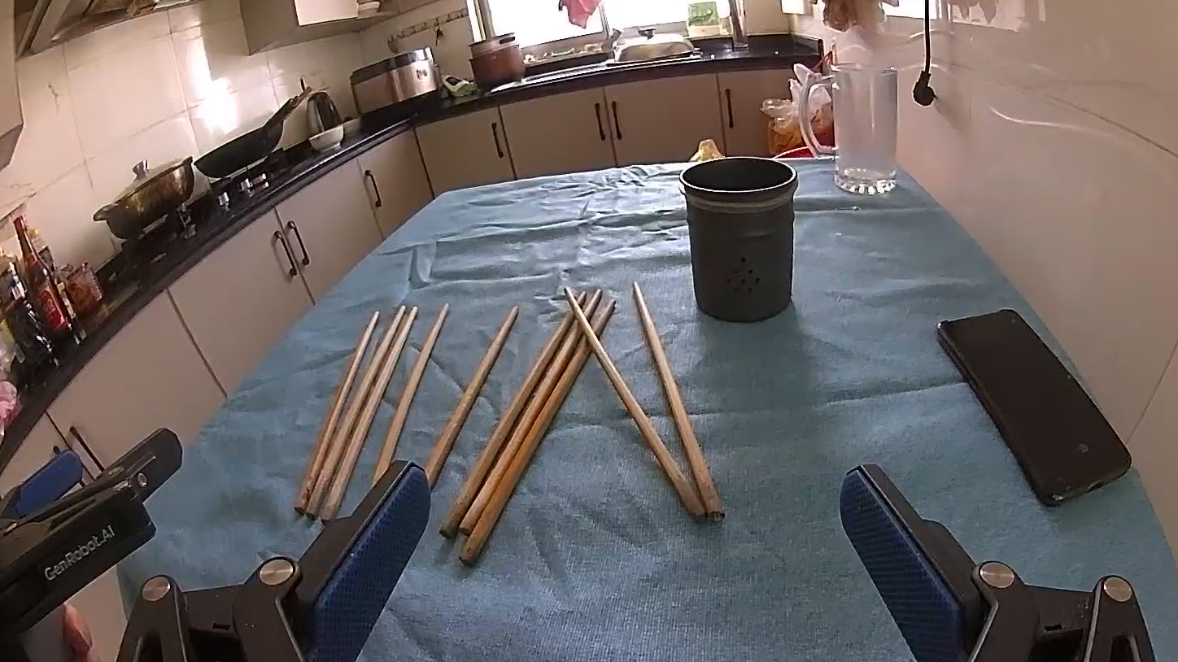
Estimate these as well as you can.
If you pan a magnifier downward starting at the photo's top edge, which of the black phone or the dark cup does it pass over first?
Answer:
the dark cup
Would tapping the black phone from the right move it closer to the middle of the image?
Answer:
yes
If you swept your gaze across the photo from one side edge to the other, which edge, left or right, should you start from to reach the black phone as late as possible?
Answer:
left
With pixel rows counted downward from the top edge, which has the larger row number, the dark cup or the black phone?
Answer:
the black phone
